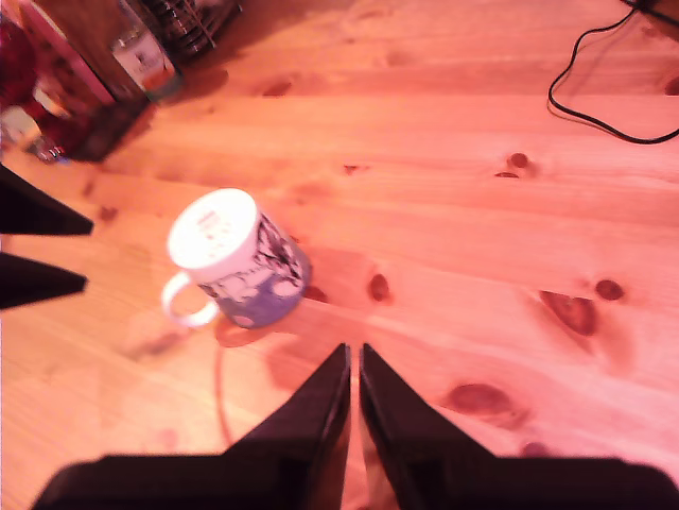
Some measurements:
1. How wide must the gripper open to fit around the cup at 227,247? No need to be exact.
11 cm.
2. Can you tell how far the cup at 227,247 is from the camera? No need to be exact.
33 cm.
